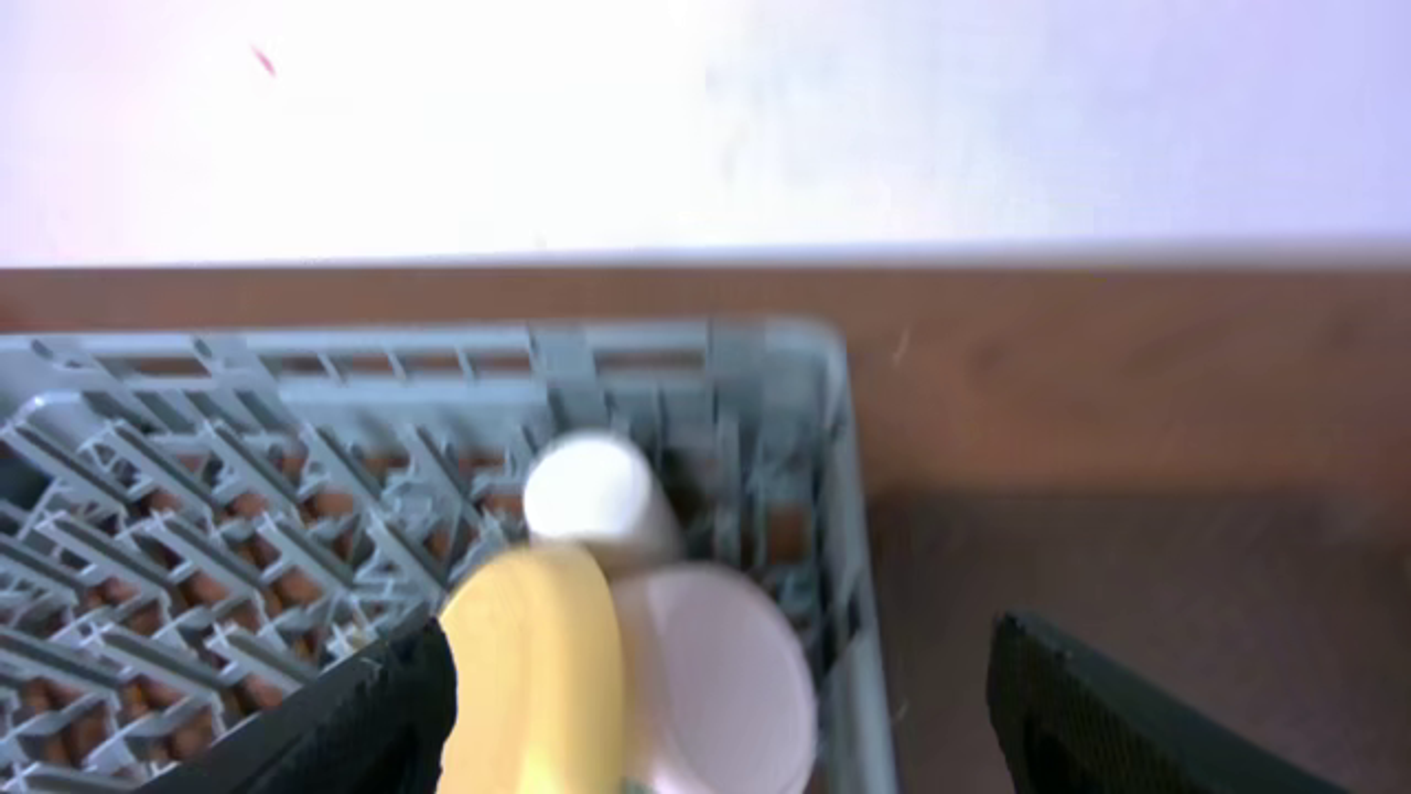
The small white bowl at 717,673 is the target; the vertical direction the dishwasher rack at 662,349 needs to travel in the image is down.
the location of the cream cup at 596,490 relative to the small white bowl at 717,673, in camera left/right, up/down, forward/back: 0.053 meters left, 0.068 meters up and 0.033 meters forward
